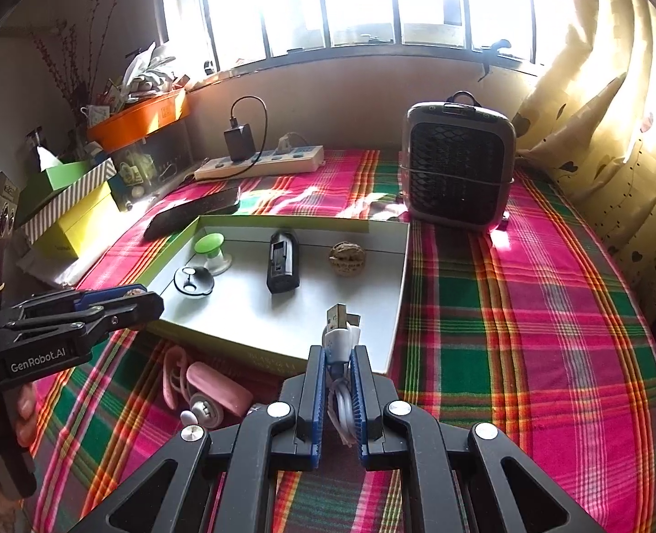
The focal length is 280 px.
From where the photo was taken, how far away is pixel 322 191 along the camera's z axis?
0.390m

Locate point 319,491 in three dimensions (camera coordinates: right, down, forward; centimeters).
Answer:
(-0.6, 12.7, 12.2)

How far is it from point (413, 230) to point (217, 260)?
0.210 m

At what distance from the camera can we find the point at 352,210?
1.116ft

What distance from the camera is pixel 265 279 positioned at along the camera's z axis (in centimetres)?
26.1

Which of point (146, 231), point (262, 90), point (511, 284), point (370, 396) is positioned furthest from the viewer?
point (262, 90)

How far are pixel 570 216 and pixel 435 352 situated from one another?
337 millimetres

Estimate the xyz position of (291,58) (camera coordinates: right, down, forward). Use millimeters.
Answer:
(-78, -440, 473)

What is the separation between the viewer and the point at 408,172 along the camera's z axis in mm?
272

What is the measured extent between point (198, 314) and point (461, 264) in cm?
25.1

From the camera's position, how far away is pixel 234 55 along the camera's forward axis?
20.78 inches

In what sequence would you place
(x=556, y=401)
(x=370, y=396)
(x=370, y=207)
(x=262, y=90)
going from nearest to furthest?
(x=370, y=396) < (x=556, y=401) < (x=370, y=207) < (x=262, y=90)

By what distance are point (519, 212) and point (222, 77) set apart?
0.672 metres

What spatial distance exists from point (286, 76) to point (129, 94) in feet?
1.132

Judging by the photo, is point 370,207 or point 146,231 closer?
point 370,207

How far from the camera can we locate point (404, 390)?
6.50 inches

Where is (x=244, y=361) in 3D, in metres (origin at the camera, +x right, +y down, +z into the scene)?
(-0.059, 0.066, 0.184)

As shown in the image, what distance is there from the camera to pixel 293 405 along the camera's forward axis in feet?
0.259

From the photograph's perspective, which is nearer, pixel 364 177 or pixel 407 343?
pixel 407 343

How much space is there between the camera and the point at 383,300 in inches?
8.78

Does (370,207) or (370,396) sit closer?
(370,396)

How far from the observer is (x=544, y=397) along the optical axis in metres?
0.137

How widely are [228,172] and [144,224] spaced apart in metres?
0.184
